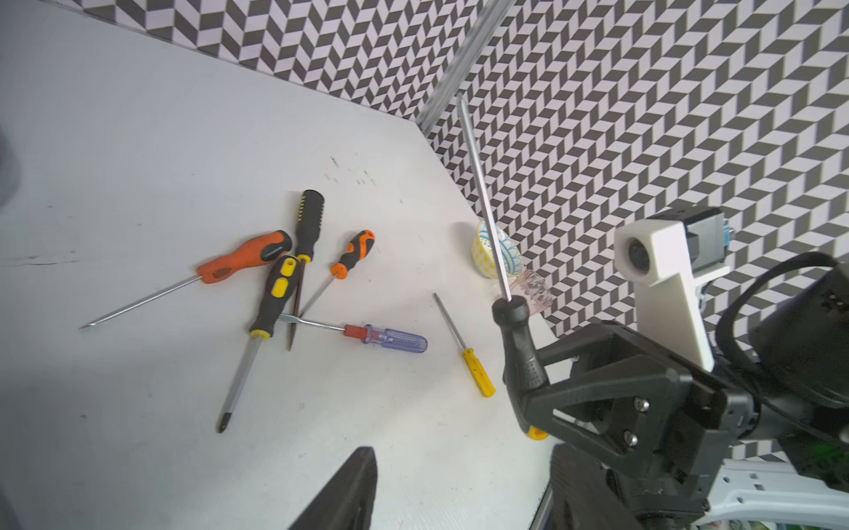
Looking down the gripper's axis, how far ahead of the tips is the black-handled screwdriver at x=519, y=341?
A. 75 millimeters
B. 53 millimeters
A.
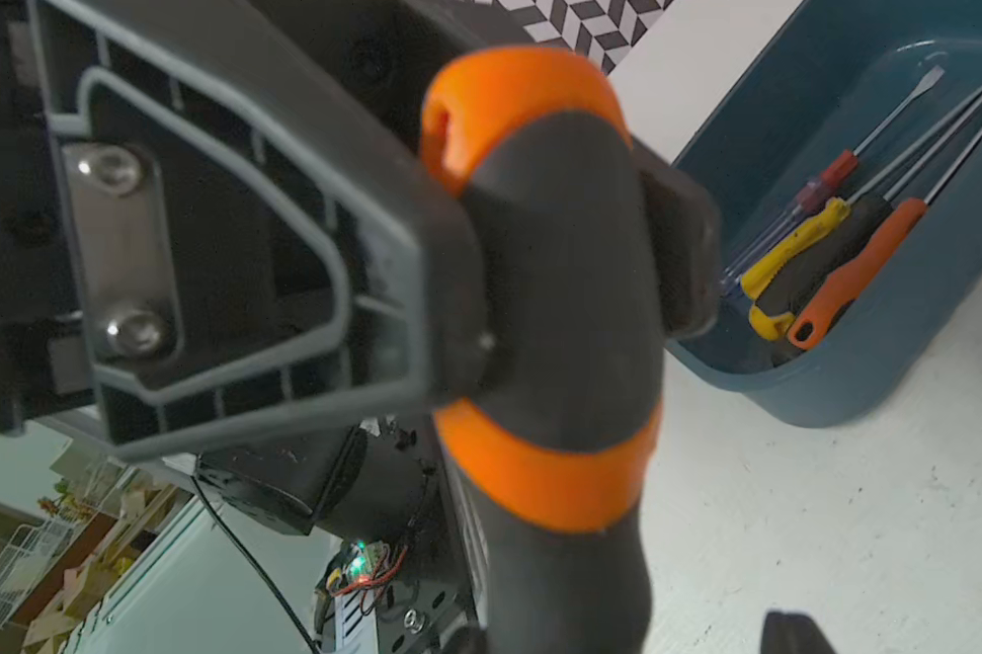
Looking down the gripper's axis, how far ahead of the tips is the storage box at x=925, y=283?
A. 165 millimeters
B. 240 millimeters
A.
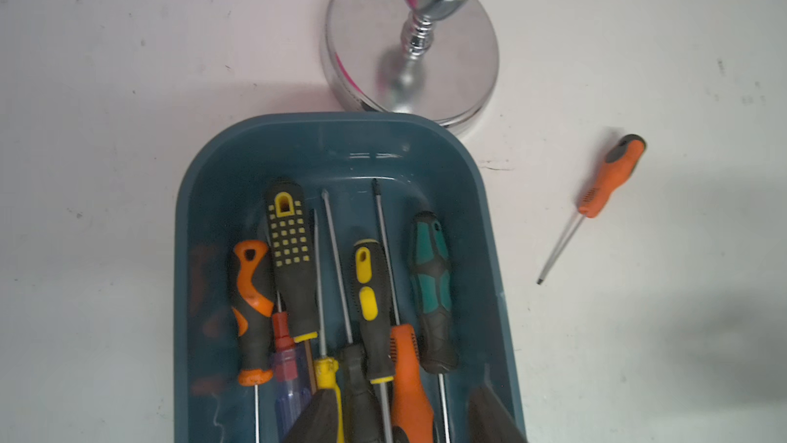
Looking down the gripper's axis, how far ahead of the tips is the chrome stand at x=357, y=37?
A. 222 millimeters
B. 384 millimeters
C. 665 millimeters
A.
